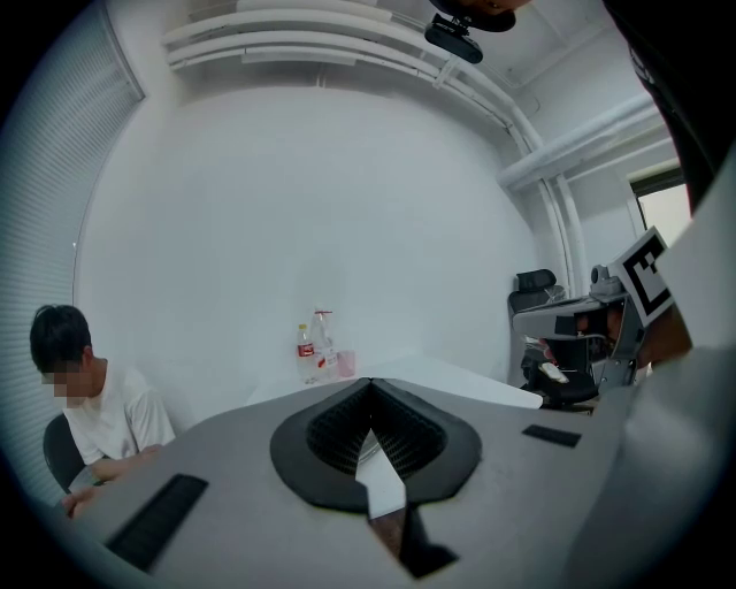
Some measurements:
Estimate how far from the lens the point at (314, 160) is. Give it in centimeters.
73.6 cm.
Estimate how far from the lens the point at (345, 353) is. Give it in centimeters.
72.7 cm.
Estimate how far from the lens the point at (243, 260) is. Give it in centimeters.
61.8 cm.
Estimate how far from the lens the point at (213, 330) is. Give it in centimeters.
56.2 cm.
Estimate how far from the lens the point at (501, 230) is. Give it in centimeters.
121.0 cm.
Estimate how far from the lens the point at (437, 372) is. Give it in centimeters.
62.5 cm.
